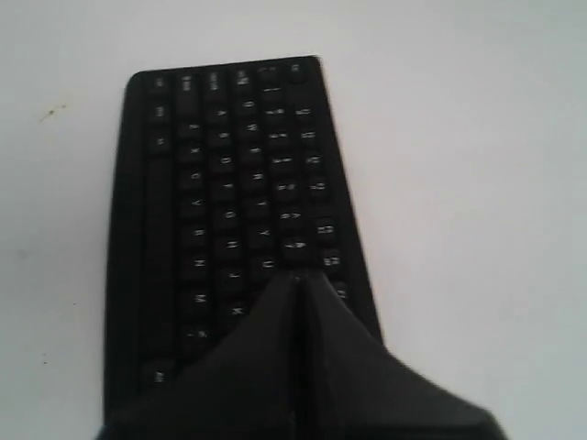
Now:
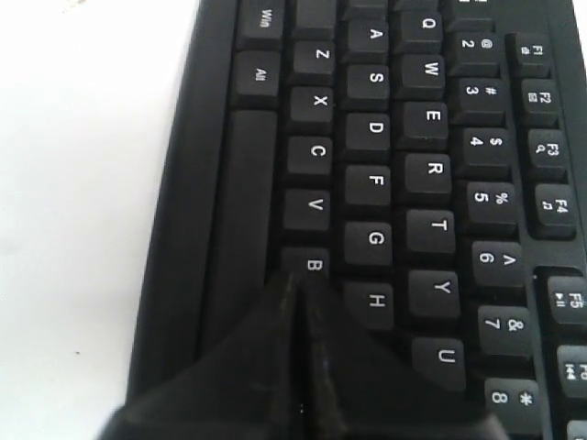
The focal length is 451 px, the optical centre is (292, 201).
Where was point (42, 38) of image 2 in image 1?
[29, 137]
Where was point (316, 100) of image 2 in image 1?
[191, 150]
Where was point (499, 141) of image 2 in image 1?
[286, 158]
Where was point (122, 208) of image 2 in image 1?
[88, 224]
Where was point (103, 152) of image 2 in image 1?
[74, 196]
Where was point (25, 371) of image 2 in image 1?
[42, 318]
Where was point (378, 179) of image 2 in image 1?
[226, 185]
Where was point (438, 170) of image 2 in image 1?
[257, 176]
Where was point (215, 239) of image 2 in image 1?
[142, 228]
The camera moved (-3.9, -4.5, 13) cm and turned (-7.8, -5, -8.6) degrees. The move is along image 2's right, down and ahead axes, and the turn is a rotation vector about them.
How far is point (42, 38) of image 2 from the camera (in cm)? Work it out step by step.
Same point in image 1: (29, 137)
Lens distortion: small
Without the rotation = (29, 137) rotated by (7.8, 5, 8.6) degrees = (88, 41)
Parallax in x = 88 - 42 = 46 px
Pixels from centre = 88 - 292 = -204 px
Depth = (focal length * move right - pixels from centre * move ahead) / parallax = (451 * (-3.9) - (-204) * 13) / 46 = (-1758.9 - (-2652)) / 46 = 893.1 / 46 = 19.4 cm
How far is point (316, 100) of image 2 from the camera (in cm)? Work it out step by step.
Same point in image 1: (191, 150)
Lens distortion: small
Without the rotation = (191, 150) rotated by (7.8, 5, 8.6) degrees = (243, 76)
Parallax in x = 243 - 316 = -73 px
Pixels from centre = 243 - 292 = -49 px
Depth = (focal length * move right - pixels from centre * move ahead) / parallax = (451 * (-3.9) - (-49) * 13) / (-73) = (-1758.9 - (-637)) / (-73) = -1121.9 / (-73) = 15.4 cm
